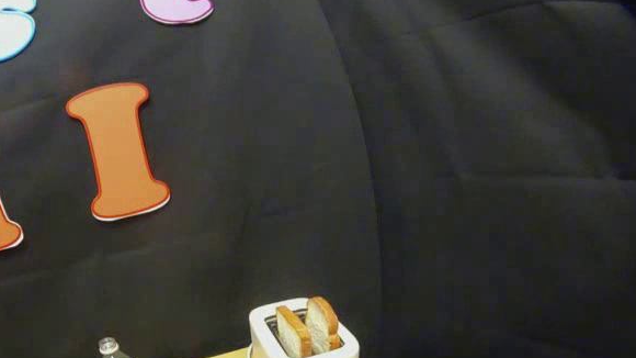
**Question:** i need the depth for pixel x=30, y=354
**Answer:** About 491 mm

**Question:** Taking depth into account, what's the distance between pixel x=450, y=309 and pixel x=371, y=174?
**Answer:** About 410 mm

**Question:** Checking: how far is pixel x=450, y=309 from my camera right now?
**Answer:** About 721 mm

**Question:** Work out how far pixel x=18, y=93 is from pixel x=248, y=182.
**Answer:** About 553 mm

